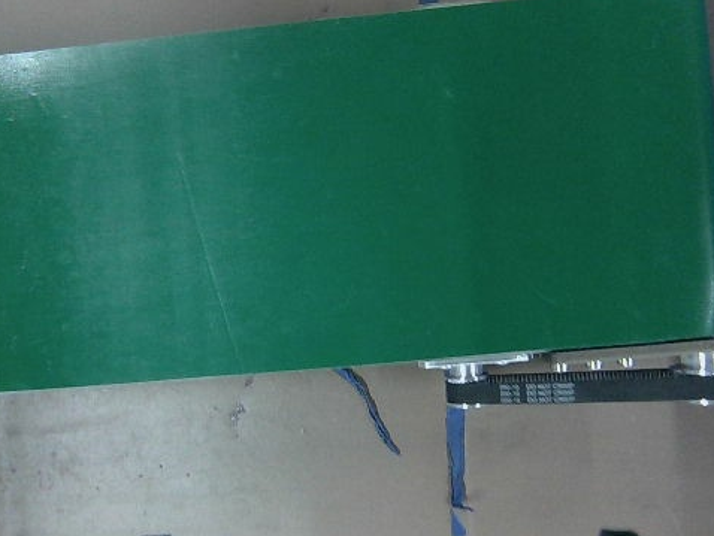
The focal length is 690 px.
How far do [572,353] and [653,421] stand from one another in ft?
0.35

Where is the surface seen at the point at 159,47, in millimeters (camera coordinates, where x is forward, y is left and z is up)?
(303, 86, 96)

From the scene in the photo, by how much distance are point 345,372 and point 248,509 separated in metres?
0.09

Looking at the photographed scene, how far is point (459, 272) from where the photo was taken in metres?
0.30

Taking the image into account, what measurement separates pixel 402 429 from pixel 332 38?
20.1 cm

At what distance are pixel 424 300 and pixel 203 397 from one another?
0.15 meters

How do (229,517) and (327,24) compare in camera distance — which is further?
(229,517)

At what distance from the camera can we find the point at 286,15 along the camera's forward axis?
0.37 m

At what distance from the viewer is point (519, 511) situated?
0.37 metres

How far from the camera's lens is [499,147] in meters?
0.30

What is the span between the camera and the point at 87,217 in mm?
305

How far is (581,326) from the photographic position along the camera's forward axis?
297 millimetres

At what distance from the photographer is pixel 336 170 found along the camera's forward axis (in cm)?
30.3

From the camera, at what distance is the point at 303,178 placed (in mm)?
303

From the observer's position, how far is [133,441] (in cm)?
37.4

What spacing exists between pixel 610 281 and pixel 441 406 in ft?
0.39

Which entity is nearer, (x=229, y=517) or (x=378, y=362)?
(x=378, y=362)

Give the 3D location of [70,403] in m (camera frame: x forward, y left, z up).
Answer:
(0.375, 0.158, -0.075)

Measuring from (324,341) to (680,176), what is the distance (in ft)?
0.54

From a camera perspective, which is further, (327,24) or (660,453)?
(660,453)

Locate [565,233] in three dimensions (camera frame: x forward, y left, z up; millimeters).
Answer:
(300, -88, 14)
